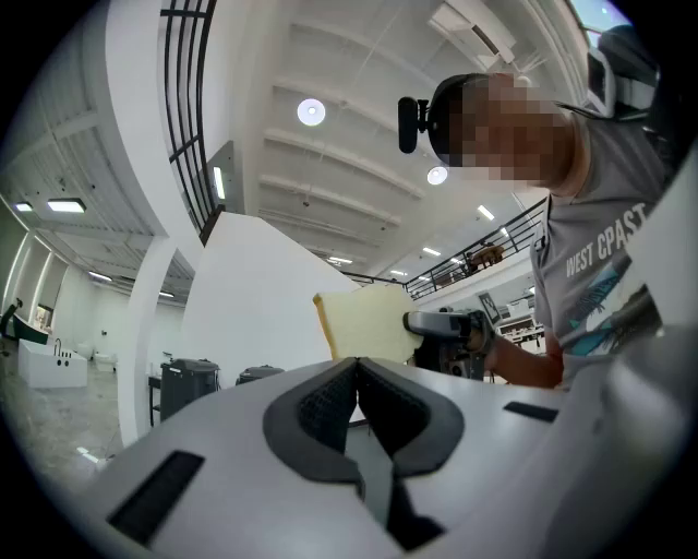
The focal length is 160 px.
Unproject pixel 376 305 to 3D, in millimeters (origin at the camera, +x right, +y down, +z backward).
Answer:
(31, 33, -205)

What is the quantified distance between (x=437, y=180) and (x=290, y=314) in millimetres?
4404

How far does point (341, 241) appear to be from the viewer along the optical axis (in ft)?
24.618

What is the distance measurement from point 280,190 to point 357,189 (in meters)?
2.631

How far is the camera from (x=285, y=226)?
20.925 ft

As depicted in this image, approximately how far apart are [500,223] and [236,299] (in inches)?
355.72

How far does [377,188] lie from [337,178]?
4.681 ft

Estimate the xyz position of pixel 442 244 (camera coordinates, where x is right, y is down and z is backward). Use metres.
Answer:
(4.152, -1.614, -6.953)

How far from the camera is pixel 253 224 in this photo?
9.176 feet

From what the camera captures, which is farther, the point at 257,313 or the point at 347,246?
the point at 347,246

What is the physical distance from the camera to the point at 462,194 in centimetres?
475.8

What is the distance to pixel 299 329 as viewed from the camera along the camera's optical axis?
2.493m

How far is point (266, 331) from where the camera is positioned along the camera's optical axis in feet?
7.369

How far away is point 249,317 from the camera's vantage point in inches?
86.93

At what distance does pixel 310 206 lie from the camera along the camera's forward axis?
18.812 feet

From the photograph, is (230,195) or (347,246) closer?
(230,195)

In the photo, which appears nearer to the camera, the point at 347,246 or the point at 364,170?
the point at 364,170

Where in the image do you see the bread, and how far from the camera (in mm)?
(365,326), 187 mm
